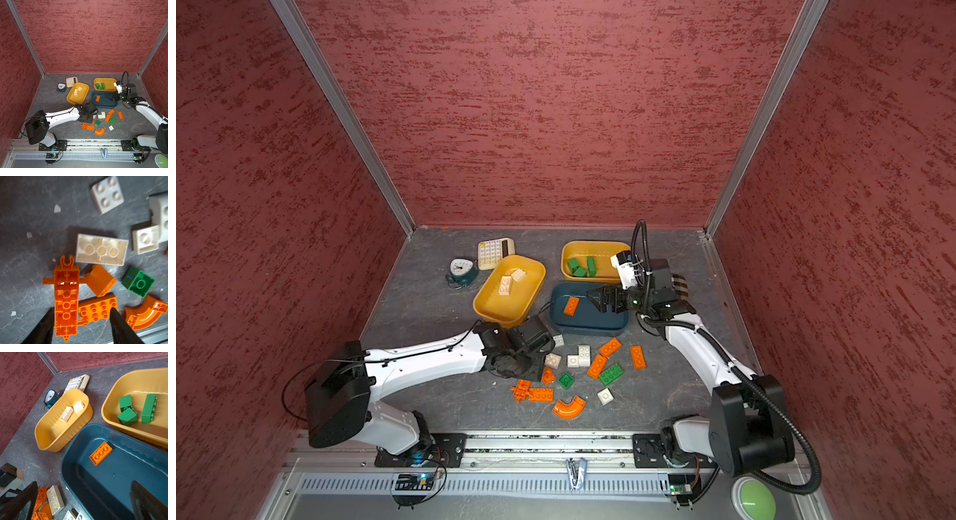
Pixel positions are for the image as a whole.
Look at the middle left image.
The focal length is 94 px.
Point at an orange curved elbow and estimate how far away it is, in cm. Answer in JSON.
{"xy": [145, 315], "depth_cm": 16.3}
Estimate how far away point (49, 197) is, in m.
0.117
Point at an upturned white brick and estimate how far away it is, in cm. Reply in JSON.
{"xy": [101, 249], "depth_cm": 11.9}
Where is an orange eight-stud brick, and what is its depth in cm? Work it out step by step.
Pixel: (97, 311)
Edges: (95, 298), (101, 318)
Apparent span = sqrt((101 - 95)^2 + (318 - 298)^2) = 21 px
Actual span: about 3.3 cm
Distance from the camera = focal length * actual span / apparent span = 94 * 3.3 / 21 = 14.8 cm
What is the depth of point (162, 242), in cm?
15.0
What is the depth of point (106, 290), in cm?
14.2
